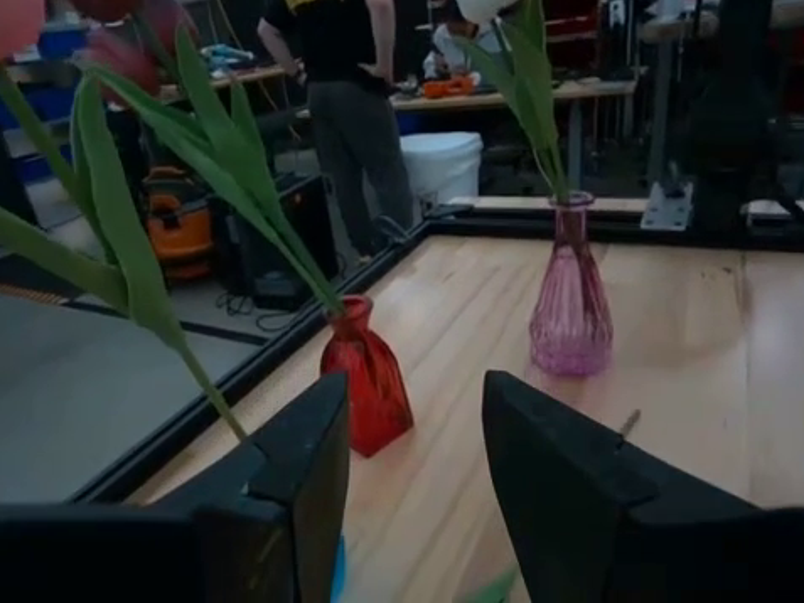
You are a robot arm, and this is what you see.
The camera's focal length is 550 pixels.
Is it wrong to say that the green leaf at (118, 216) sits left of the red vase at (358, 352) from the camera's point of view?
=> No.
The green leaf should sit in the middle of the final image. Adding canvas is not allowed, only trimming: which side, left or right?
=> Right.
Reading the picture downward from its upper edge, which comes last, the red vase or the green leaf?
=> The red vase.
